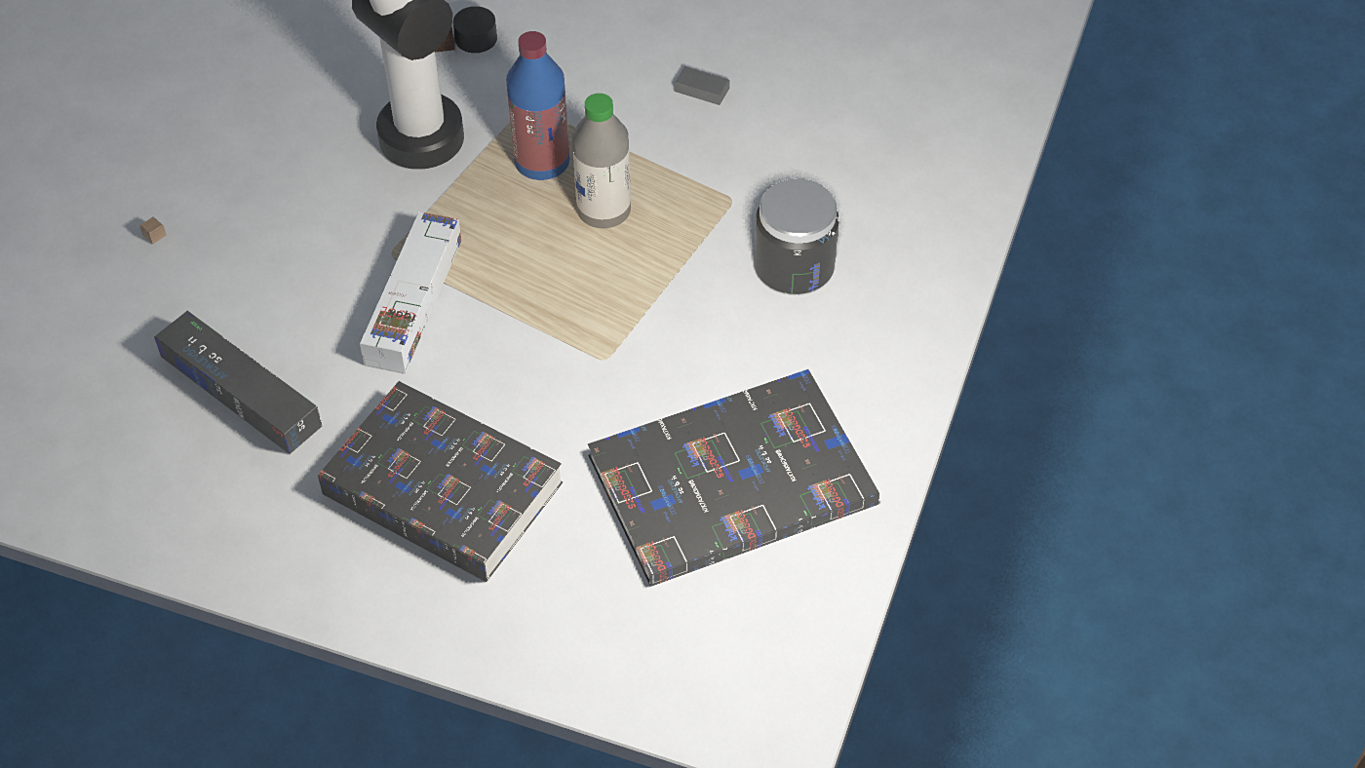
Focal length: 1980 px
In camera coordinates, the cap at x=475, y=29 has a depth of 2.34 meters.
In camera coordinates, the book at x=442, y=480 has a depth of 1.95 meters.
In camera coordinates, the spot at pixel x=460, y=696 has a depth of 1.86 meters.
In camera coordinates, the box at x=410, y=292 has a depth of 2.09 meters.
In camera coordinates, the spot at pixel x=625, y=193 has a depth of 2.17 meters.
